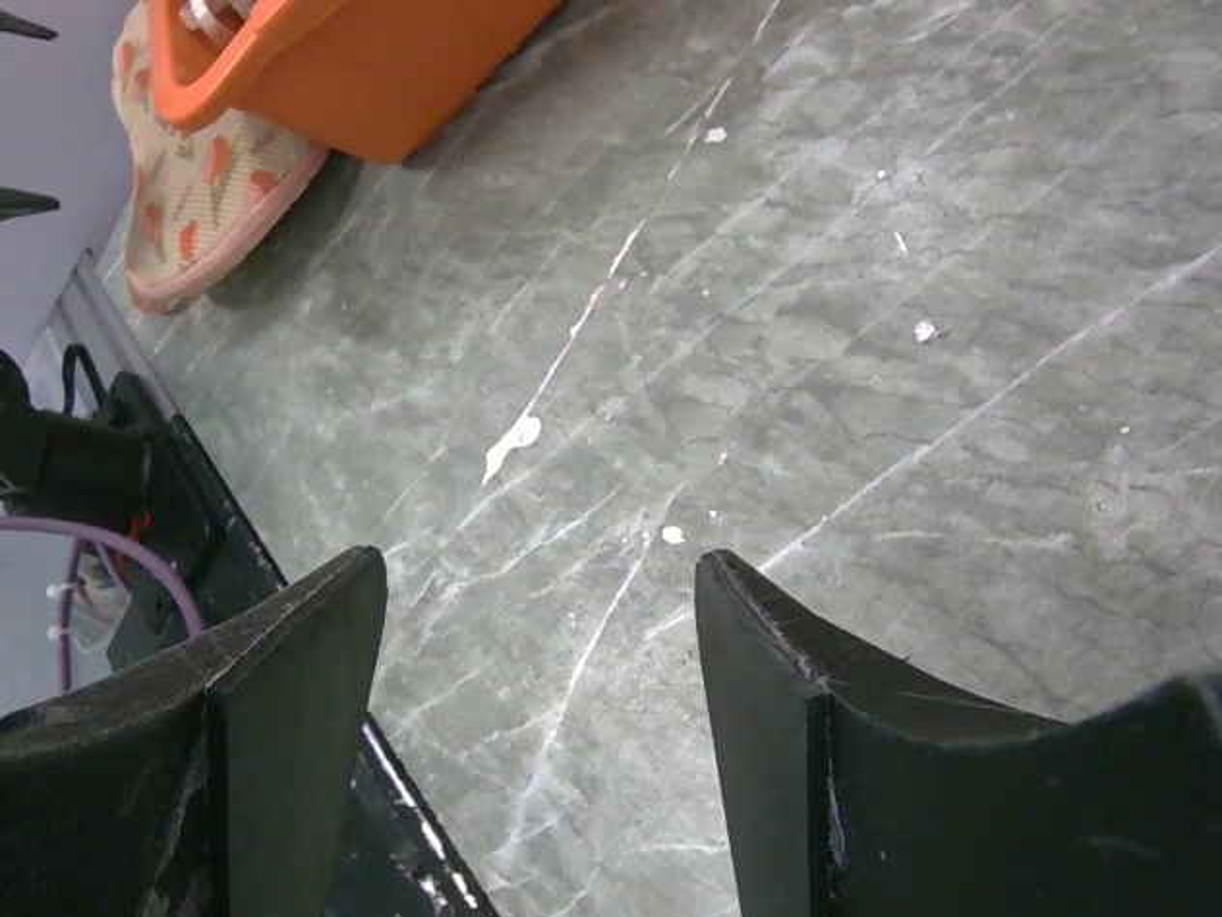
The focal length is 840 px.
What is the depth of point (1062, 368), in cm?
20.6
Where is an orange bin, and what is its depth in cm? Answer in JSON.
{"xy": [354, 72], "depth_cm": 35.4}
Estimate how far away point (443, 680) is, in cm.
31.2
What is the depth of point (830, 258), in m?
0.254
